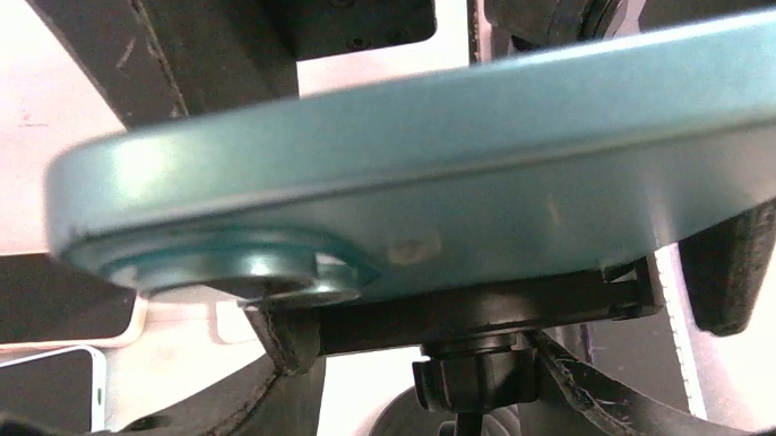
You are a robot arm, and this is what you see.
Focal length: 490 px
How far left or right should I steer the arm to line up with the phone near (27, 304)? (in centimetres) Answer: Left by 28.2 cm
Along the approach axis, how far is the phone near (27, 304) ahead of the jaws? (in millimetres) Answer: 117 mm
